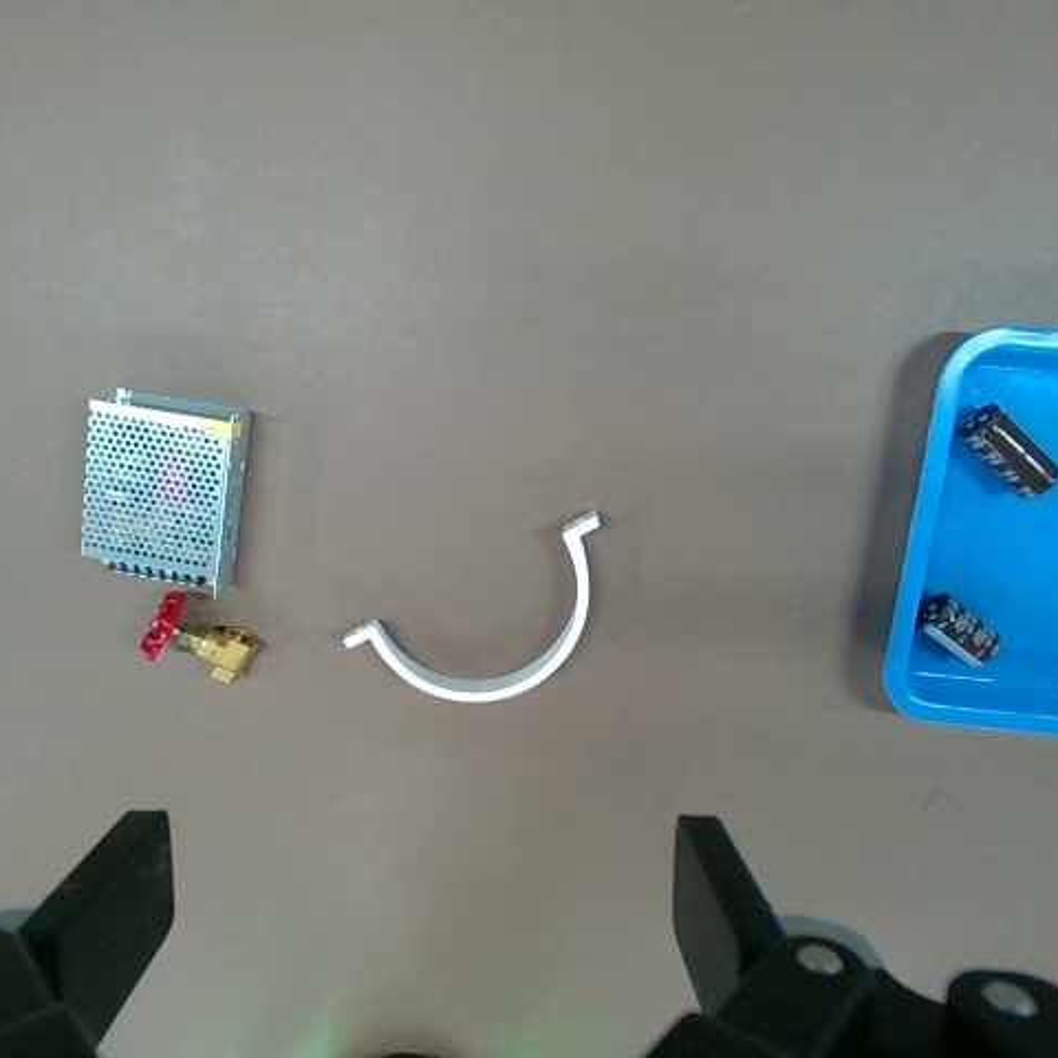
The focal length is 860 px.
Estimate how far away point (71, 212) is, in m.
0.579
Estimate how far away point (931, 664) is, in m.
0.599
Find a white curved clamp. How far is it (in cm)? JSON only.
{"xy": [452, 688], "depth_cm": 61.4}
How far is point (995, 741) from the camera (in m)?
0.612
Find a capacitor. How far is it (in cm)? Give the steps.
Pixel: (1001, 441)
Edge pixels: (972, 414), (1046, 489)
Size in the image = √((1046 - 972)² + (489 - 414)²) = 105 px
Physical size ≈ 6.7 cm
Distance from the camera = focal length × physical size / size in the image = 860 × 6.7 / 105 = 54.9 cm
